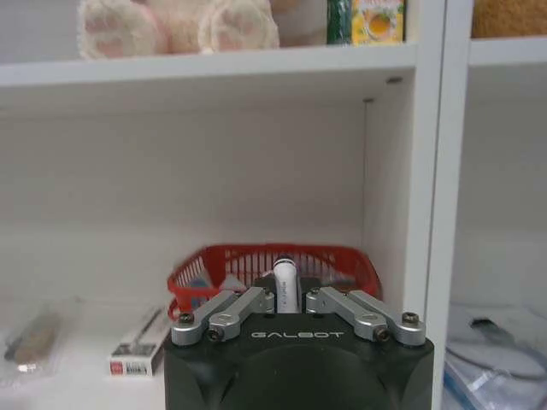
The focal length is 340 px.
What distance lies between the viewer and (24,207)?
583 millimetres

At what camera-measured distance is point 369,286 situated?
37.1cm

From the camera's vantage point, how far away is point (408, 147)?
0.279m

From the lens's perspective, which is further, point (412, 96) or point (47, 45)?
point (47, 45)

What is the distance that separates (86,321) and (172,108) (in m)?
0.365

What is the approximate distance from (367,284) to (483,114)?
305 millimetres

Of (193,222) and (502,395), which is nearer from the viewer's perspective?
(502,395)

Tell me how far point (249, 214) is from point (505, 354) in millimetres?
367

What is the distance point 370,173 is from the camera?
17.97 inches

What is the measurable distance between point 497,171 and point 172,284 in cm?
47.4

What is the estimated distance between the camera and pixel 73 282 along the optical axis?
1.962ft

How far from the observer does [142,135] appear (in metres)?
0.533

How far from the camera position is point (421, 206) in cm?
27.3

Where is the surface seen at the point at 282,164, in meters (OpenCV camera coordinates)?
(0.020, -0.067, 0.516)

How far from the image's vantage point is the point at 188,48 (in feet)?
1.165

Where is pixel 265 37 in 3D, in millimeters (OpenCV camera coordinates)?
(-4, -150, 292)

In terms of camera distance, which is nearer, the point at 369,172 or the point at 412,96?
the point at 412,96
